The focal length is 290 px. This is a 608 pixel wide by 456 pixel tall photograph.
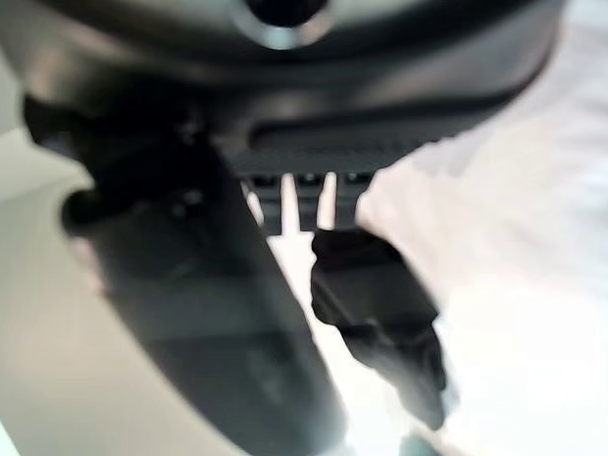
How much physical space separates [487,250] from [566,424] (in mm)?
178

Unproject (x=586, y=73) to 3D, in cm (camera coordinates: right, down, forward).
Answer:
(16.2, -8.9, 16.7)

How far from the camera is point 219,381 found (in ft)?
0.22

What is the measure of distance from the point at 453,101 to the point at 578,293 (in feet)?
0.74

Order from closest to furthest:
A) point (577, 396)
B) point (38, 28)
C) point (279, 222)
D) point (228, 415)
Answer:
point (38, 28) < point (228, 415) < point (279, 222) < point (577, 396)

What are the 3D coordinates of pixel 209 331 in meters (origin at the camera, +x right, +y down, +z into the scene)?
(-0.020, 0.022, 0.063)

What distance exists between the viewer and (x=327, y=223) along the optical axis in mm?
186

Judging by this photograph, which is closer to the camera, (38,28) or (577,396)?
(38,28)

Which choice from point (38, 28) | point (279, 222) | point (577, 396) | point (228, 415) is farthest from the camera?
point (577, 396)

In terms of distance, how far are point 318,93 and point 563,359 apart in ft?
1.00

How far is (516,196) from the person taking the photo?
21.3 centimetres

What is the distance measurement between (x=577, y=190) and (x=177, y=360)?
0.23 m

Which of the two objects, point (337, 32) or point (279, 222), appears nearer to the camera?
point (337, 32)

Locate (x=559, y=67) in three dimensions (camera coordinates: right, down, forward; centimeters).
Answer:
(15.1, -9.5, 17.4)

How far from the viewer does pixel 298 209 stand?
0.533 feet

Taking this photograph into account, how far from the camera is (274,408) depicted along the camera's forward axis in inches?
2.85

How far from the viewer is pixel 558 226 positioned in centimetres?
19.5

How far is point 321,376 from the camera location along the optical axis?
8.2 centimetres

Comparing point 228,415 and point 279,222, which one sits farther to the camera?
point 279,222

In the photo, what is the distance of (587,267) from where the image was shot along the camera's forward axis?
0.622ft

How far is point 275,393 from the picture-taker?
0.234 ft

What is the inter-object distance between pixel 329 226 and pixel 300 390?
0.407 ft
